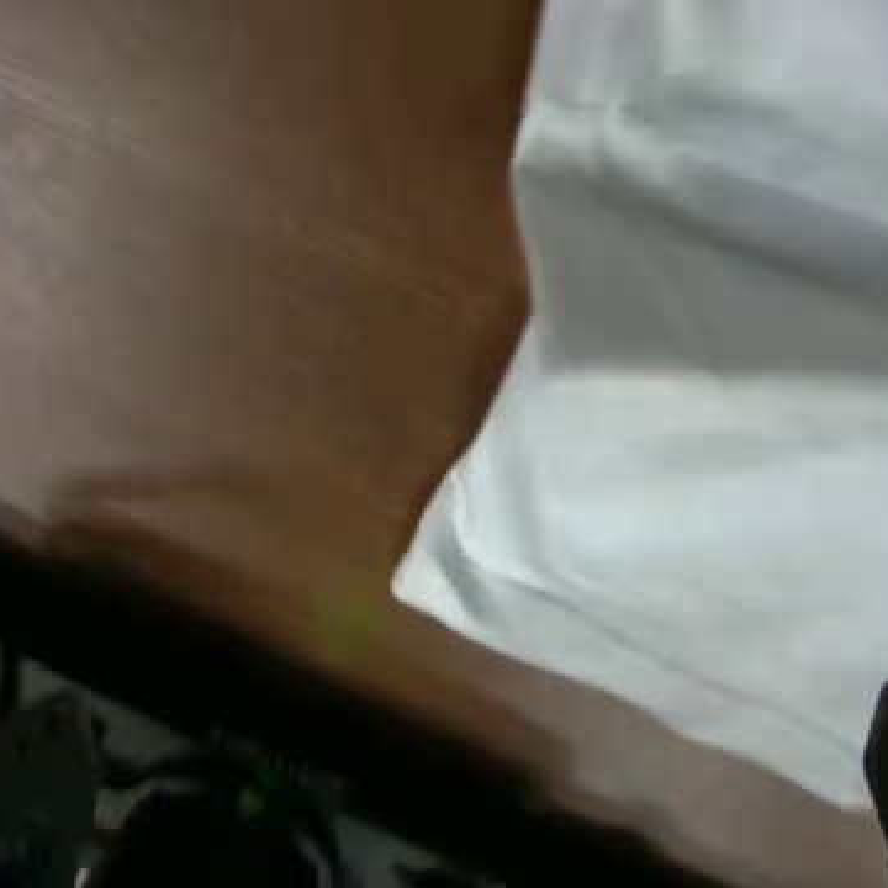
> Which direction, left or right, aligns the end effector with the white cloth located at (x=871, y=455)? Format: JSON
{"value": "right"}
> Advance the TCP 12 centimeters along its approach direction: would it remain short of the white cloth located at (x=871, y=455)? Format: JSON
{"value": false}
